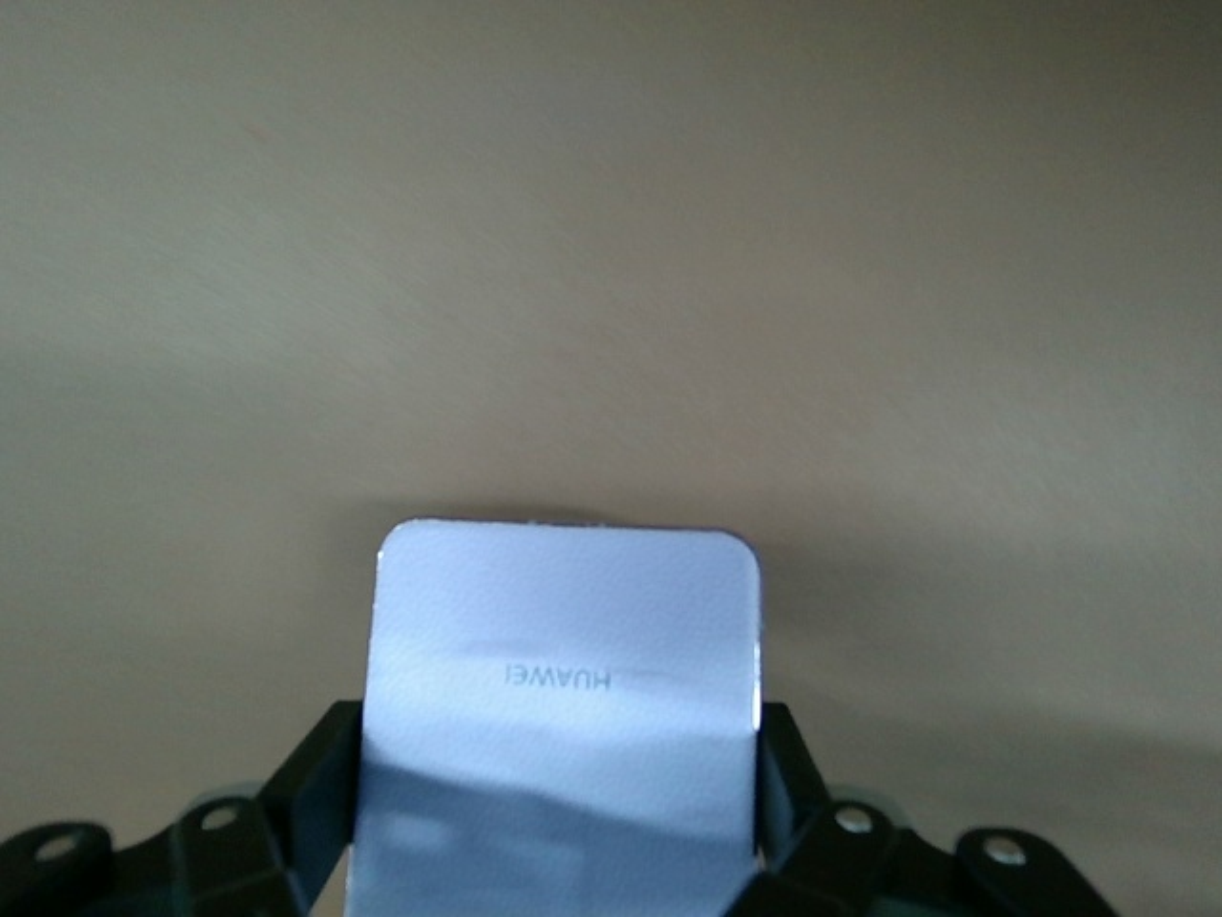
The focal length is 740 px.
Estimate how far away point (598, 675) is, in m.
0.137
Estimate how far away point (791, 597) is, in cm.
18.4
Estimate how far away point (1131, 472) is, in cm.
18.6
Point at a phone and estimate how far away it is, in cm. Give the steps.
Location: (558, 744)
Opposite edges: (362, 717), (757, 727)
Apparent size = √((757 − 362)² + (727 − 717)²) = 395 px
True size ≈ 7.3 cm
Depth = focal length × true size / apparent size = 740 × 7.3 / 395 = 13.7 cm
